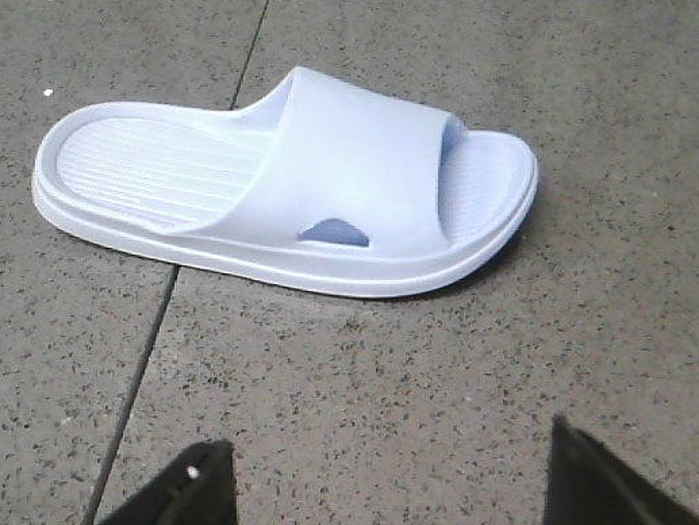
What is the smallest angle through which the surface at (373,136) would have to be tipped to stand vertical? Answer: 72 deg.
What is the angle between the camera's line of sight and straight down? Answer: 42 deg.
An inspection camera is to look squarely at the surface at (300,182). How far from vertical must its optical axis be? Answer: 36 deg.
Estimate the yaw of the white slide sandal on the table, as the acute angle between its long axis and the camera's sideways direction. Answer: 8 deg.
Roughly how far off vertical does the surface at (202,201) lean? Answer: 85 deg.
